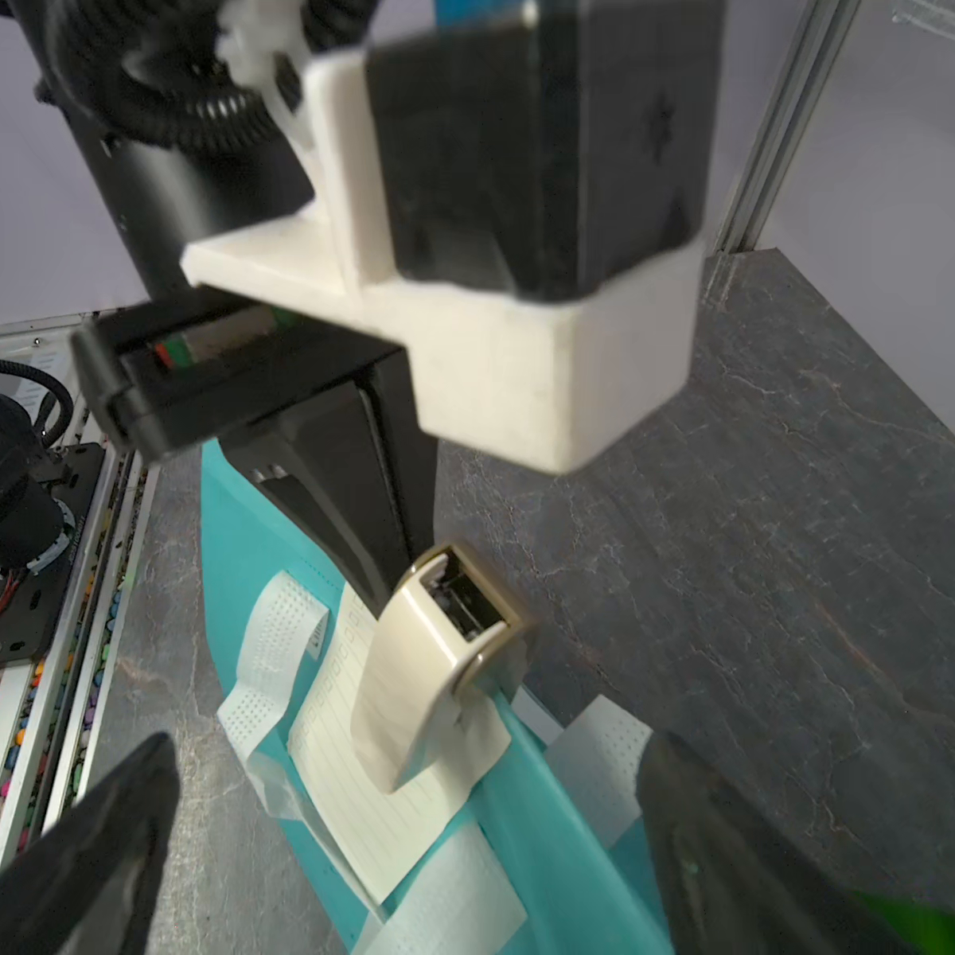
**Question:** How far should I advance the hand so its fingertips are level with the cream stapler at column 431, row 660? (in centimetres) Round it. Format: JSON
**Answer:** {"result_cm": 3}

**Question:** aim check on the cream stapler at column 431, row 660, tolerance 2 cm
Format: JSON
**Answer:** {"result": true}

